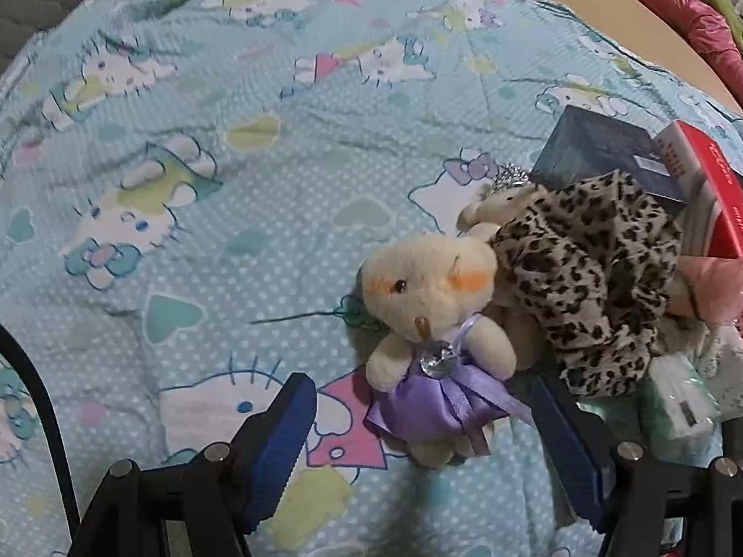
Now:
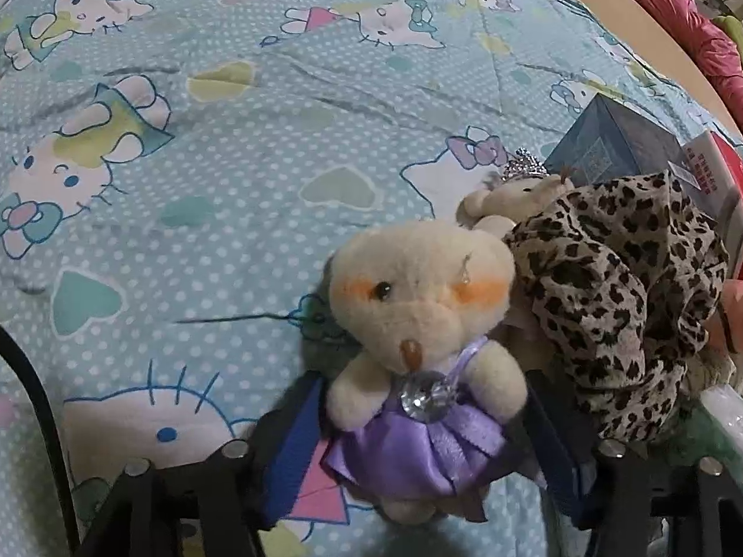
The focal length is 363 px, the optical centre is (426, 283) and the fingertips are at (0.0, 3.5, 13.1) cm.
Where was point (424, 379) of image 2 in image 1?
[435, 347]
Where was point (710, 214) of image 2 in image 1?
[678, 196]
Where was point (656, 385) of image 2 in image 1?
[625, 346]
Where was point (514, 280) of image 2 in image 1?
[497, 270]
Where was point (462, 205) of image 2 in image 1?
[461, 215]
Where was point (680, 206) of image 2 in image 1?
[633, 197]
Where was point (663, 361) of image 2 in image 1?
[627, 325]
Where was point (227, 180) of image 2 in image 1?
[274, 216]
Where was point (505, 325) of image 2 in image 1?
[497, 305]
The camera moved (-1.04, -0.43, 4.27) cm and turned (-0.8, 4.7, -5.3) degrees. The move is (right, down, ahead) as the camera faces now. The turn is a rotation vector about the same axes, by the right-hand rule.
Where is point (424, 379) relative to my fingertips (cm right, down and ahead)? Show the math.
Match in image 1: (435, 347)
Lens distortion: small
With the camera's turn undone = (435, 347) rotated by (0.8, -4.7, 5.3) degrees = (400, 341)
Parallax in y = 341 - 379 = -38 px
Pixels from centre = 341 - 283 = 58 px
Depth = (focal length · move down - pixels from centre · move ahead) / parallax = (363 · (-0.43) - 58 · 4.27) / (-38) = (-156.09 - 247.66) / (-38) = -403.75 / (-38) = 10.6 cm
Right of the camera = (x - centre x) · depth / focal length = (424 - 426) · 10.6 / 363 = -0.1 cm
Down from the camera = (y - centre y) · depth / focal length = (379 - 283) · 10.6 / 363 = 2.8 cm
From the fingertips = (right, down, depth) - fingertips = (-0.1, 2.8, 10.6) - (0.0, 3.5, 13.1) = (-0.1, -0.7, -2.5) cm
Between the fingers? maybe
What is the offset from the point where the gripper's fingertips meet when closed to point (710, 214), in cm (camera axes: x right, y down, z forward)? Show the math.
Match in image 1: (678, 196)
Lens distortion: too large to triangulate
Estimated depth ≈ 15.5 cm
Right of the camera ≈ 16.0 cm
Down from the camera ≈ -3.9 cm
From the fingertips = (right, down, depth) - fingertips = (16.0, -3.9, 15.5) - (0.0, 3.5, 13.1) = (16.0, -7.4, 2.4) cm
Between the fingers? no
